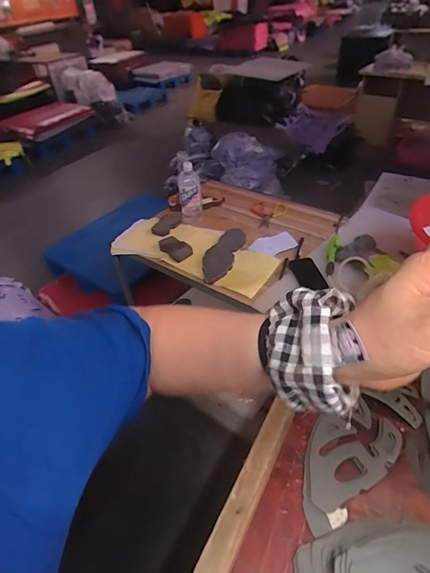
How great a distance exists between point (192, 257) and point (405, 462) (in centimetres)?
82.5

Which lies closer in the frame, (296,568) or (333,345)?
(333,345)

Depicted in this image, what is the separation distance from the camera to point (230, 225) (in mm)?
1326

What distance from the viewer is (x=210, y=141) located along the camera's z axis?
259.3cm

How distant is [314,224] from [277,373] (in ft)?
3.63

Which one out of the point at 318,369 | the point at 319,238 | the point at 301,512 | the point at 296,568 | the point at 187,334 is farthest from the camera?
the point at 319,238

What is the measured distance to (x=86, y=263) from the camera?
1806 millimetres

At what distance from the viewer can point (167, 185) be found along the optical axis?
97.44 inches

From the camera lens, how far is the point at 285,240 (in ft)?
3.93

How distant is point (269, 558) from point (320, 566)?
5.6 centimetres

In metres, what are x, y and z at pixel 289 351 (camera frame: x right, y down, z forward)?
(0.049, 0.043, 0.231)

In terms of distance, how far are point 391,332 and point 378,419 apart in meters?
0.38

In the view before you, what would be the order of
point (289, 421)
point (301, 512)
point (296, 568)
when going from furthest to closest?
point (289, 421) > point (301, 512) > point (296, 568)

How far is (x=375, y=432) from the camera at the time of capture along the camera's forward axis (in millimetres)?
489

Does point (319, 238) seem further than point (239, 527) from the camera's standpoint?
Yes

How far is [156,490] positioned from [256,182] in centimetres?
196.7

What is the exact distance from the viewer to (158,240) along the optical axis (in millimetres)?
1232

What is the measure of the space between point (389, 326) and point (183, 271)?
0.93 meters

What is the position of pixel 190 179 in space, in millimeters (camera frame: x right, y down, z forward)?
(-84, -370, 1217)

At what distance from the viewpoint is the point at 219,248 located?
1.18 metres

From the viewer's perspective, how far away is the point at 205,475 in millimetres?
1234

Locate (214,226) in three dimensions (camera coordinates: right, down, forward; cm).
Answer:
(-0.1, -22.3, 130.3)

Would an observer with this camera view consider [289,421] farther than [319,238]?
No
